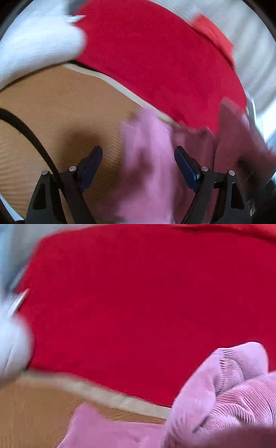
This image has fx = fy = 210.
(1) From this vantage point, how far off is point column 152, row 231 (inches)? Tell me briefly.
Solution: I'd say 24 inches.
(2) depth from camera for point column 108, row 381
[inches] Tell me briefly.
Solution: The depth is 21 inches.
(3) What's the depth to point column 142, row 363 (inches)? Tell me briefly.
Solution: About 20 inches from the camera.
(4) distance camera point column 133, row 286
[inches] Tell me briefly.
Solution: It's 22 inches away.
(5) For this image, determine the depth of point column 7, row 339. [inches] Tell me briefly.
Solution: It's about 21 inches away.
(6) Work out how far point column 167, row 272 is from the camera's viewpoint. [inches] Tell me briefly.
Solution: The depth is 21 inches.
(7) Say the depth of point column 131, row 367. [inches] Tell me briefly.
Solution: Its depth is about 21 inches.
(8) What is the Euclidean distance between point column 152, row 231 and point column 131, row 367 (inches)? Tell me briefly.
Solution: ~17 inches
